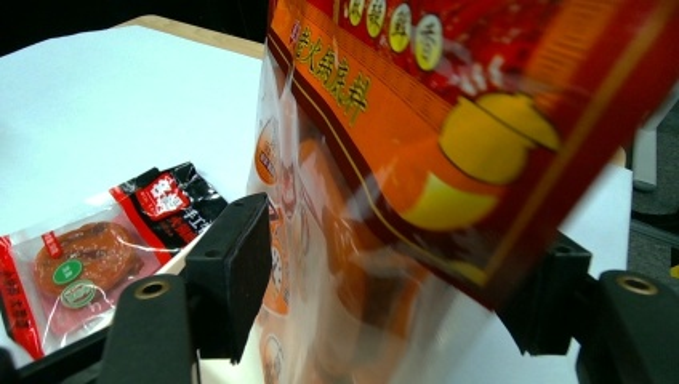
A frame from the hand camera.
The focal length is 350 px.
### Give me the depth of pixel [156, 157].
13.4 in

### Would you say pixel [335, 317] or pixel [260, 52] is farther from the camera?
pixel [260, 52]

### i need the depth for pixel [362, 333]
3.3 in

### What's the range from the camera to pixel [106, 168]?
13.0 in

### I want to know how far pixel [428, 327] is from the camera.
2.8 in

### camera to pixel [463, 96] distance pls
2.0 in

